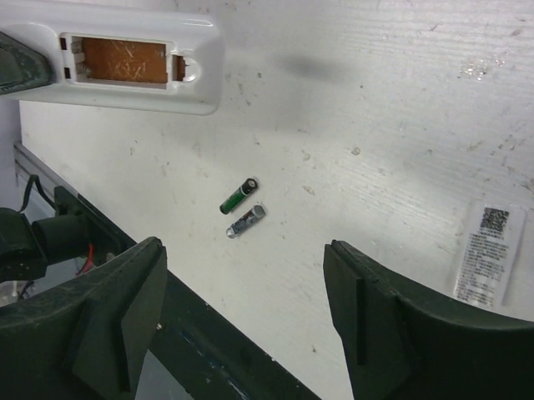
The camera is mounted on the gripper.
camera frame (x right, y down, z forward): where is the green battery relative to the fingertip point, in centimetres?
[0.0, -2.7, 13.6]
hey, could you tell me where the barcode label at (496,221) is compared to the gripper's fingertips? i'd like x, y, z in centimetres, with the camera's axes being x right, y down, z forward.
[12.6, -0.7, 3.1]
